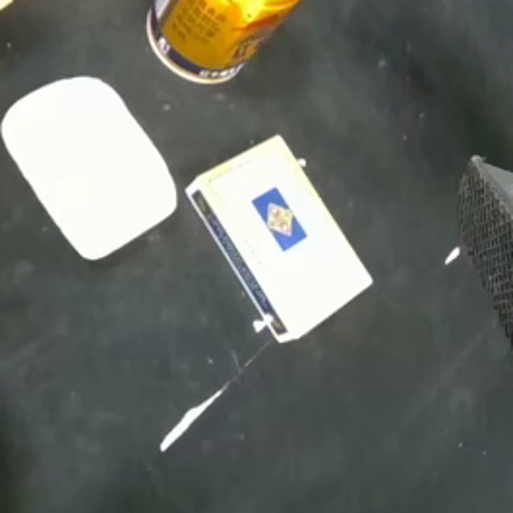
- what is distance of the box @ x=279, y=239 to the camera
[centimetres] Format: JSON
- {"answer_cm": 32.4}
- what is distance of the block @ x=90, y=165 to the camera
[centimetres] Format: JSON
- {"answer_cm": 30.1}
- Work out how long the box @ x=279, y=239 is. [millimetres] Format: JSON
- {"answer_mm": 94}
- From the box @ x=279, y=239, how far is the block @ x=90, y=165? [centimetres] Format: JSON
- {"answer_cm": 10.5}
